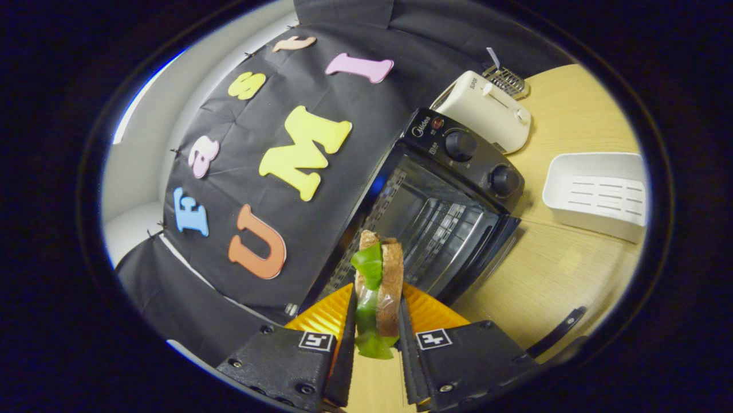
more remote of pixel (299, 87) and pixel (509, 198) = pixel (299, 87)
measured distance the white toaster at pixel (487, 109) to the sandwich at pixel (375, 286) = 13 inches
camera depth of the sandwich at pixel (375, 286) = 4 inches
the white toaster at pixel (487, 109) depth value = 8 inches
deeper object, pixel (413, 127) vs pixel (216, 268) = pixel (216, 268)
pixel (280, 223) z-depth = 27 inches
